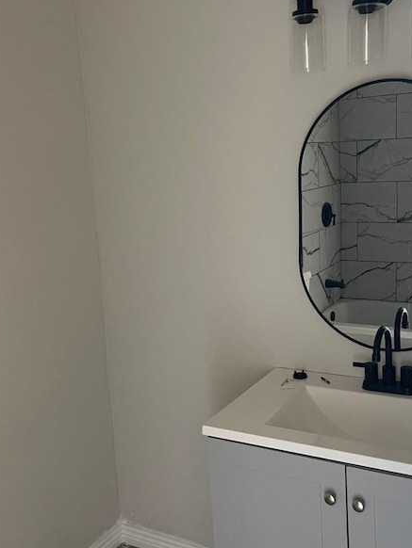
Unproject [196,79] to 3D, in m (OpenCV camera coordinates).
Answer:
(-0.03, -0.68, 2.14)

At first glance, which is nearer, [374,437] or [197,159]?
[374,437]

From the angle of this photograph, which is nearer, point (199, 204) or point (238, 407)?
point (238, 407)

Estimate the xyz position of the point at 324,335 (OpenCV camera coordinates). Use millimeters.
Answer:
(395, 205, 2038)

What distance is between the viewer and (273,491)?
1.70 meters

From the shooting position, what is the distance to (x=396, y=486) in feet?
4.93

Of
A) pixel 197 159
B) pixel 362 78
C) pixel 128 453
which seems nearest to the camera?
pixel 362 78

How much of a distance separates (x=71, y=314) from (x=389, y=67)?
4.76 ft

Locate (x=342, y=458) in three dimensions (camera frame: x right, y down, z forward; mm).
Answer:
(349, 470, 1569)

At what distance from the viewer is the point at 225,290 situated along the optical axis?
7.31 ft

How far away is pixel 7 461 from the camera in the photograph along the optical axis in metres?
2.16

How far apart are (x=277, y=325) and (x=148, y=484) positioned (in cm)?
97

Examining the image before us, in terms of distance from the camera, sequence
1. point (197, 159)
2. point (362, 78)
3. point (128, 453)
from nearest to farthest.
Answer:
point (362, 78) < point (197, 159) < point (128, 453)

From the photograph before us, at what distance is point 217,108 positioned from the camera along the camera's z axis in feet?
6.95

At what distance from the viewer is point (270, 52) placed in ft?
6.51

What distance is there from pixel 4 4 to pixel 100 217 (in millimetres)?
842

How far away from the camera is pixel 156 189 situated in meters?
2.31

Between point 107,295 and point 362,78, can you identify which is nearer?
point 362,78

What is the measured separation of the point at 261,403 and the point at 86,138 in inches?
49.9

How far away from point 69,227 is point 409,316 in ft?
4.26

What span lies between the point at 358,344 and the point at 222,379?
0.57 meters

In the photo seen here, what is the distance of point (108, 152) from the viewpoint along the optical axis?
94.6 inches

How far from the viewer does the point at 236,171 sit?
212 centimetres
